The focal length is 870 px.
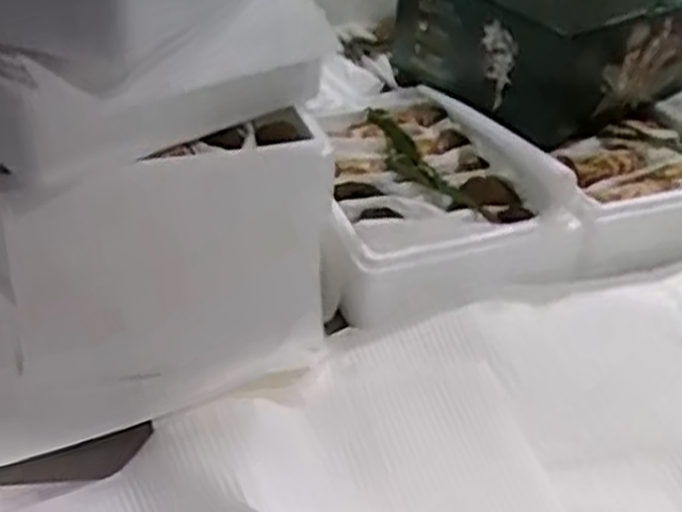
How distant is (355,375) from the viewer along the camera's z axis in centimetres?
70.4

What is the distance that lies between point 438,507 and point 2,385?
1.297ft

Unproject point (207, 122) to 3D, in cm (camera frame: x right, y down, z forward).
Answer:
(-10.9, -10.8, 70.0)

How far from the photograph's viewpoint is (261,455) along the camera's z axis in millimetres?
595

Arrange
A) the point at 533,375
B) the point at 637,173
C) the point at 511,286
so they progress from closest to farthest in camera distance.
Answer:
the point at 533,375 < the point at 511,286 < the point at 637,173

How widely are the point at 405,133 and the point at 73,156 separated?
39.5 centimetres

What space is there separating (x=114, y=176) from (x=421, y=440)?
12.27 inches

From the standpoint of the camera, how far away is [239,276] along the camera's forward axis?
73.1 centimetres

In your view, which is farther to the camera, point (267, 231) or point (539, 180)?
point (539, 180)

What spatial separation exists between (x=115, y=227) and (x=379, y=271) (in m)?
0.222

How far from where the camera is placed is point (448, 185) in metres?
0.850

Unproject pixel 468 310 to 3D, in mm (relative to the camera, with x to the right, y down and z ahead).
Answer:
(110, 47, 764)

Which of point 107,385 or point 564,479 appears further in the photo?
point 107,385

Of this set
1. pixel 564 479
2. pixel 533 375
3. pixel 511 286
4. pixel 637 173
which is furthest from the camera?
pixel 637 173

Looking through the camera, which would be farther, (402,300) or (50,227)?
(402,300)

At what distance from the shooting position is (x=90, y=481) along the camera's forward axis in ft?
2.153

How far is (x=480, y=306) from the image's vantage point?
0.769 metres

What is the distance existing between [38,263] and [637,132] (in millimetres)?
615

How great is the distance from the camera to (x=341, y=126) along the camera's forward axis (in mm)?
917

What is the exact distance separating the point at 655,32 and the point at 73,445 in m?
0.681

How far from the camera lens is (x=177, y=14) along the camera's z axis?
594mm

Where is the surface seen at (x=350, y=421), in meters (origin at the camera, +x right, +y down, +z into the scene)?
(0.007, 0.124, 0.654)

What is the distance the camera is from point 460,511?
1.978ft
